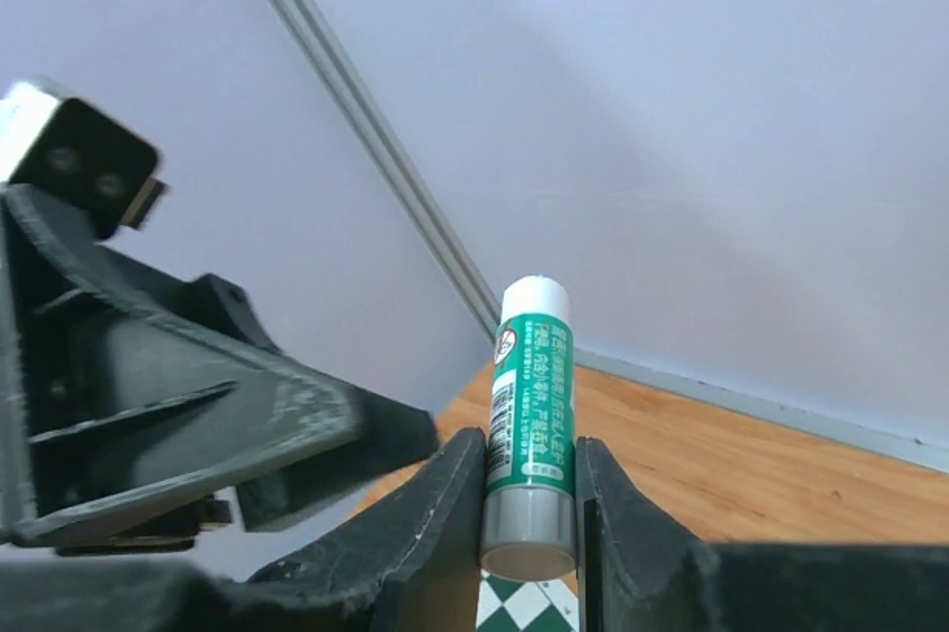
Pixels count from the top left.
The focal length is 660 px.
<question>Before the grasp: does the glue stick fit within a 34 millimeters grip aperture?
A) Yes B) No</question>
<answer>A</answer>
<question>I'd like the distance from the camera to the glue stick.
A) 124 millimeters B) 267 millimeters C) 574 millimeters</question>
<answer>A</answer>
